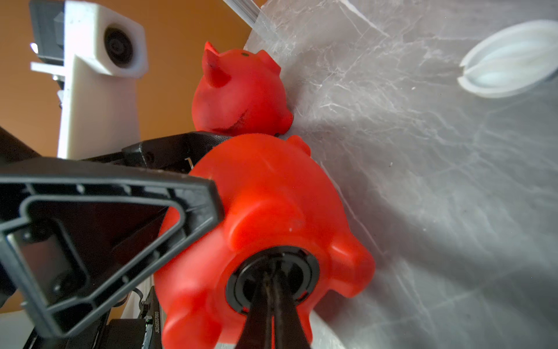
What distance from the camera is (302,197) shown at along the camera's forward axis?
8.6 cm

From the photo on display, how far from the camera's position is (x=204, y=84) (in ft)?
0.654

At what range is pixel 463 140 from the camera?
10.2cm

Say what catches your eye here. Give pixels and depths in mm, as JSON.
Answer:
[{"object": "black plug", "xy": [241, 281], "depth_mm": 79}]

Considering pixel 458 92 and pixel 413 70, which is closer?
pixel 458 92

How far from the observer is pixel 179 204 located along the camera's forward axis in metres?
0.070

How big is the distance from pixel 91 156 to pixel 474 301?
205 millimetres

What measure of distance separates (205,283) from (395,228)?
103 mm

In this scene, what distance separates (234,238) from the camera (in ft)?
0.235

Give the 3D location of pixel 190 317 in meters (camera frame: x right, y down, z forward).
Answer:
(-0.032, 0.053, 0.076)

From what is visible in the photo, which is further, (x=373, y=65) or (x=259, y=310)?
(x=373, y=65)

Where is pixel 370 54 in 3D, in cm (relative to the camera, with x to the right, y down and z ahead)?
(8.7, -9.7, 17.5)

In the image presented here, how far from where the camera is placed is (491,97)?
99 millimetres

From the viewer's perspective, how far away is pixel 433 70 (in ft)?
0.418

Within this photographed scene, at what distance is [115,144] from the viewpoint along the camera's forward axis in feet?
0.427

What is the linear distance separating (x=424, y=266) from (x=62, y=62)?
8.42 inches

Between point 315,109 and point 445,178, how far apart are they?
135 mm

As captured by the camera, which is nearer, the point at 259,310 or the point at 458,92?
the point at 259,310
